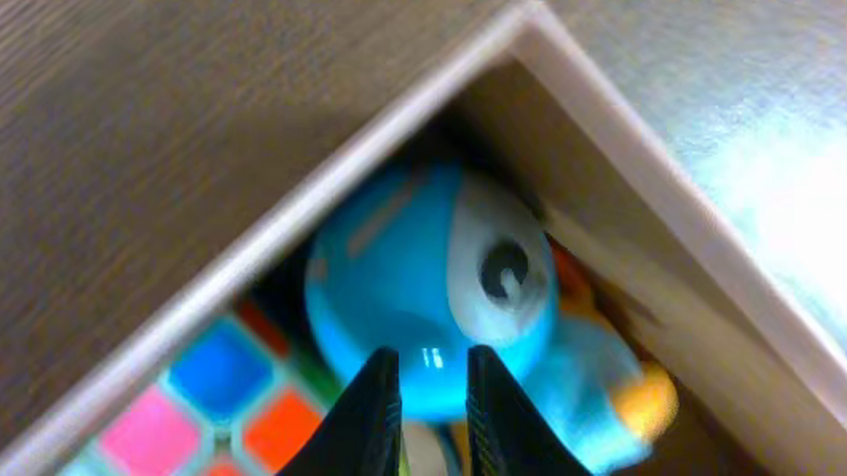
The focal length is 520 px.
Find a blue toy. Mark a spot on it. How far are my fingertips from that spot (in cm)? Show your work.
Where the fingertips would meet: pixel (432, 373), depth ~ 9.5 cm
Blue toy: pixel (431, 283), depth ~ 9.4 cm
Ahead = object depth - fingertip depth = 9.4 - 9.5 = -0.1 cm
Right of the fingertips ~ 0.0 cm
Down from the fingertips ~ -1.7 cm
Total distance = sqrt(ahead**2 + right**2 + down**2) = sqrt((-0.1)**2 + 0.0**2 + (-1.7)**2) = 1.7 cm
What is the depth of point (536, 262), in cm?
10.7
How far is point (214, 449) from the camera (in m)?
0.105
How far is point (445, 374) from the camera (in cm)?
9.5
